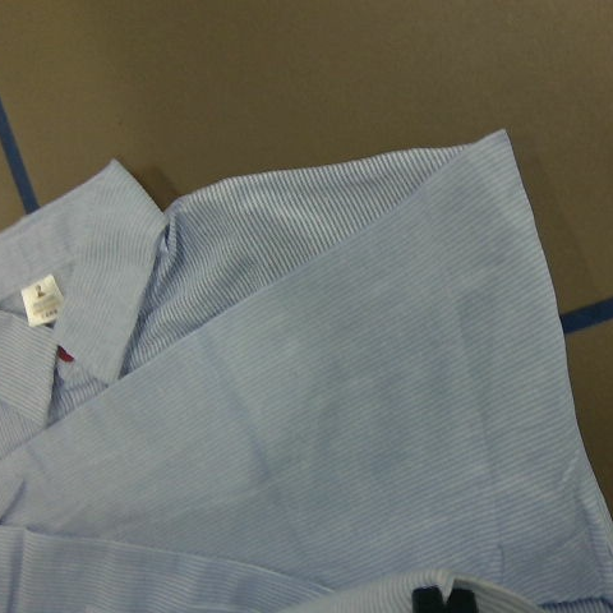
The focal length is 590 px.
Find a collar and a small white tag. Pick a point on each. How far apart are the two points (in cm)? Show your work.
Collar: pixel (102, 229), depth ≈ 33.1 cm
Small white tag: pixel (42, 299), depth ≈ 34.4 cm
Offset across the image ≈ 5.7 cm
Depth offset = 34.4 − 33.1 = 1.3 cm
Straight-line distance = √(offset across the image² + depth offset²) = √(5.7² + 1.3²) = 5.8 cm
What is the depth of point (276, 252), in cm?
30.6
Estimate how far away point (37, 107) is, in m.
0.337
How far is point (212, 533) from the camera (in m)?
0.319
